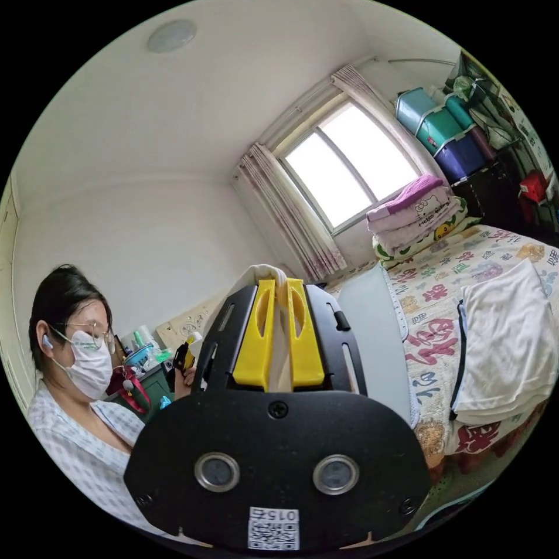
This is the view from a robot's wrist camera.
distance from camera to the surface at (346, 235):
299 cm
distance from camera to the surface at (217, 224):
317 cm
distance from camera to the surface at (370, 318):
117 cm
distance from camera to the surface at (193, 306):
221 cm
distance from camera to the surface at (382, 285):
160 cm
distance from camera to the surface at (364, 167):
255 cm
